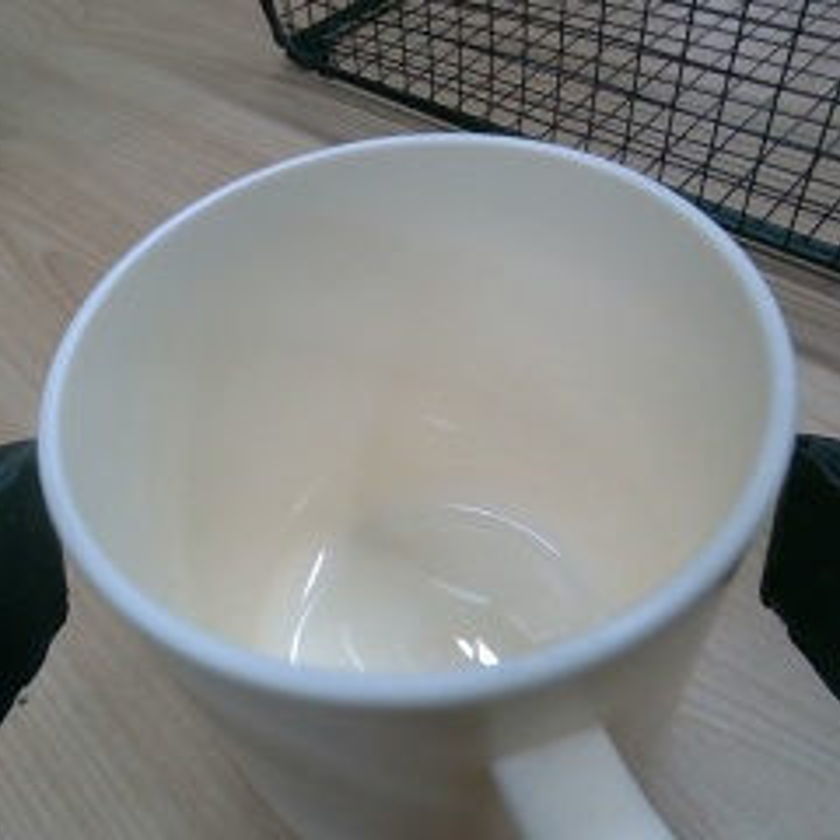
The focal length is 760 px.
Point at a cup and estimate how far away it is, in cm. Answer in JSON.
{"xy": [418, 400], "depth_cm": 14.3}
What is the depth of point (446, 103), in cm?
28.6
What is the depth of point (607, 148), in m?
0.249
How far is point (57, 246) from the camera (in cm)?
27.0
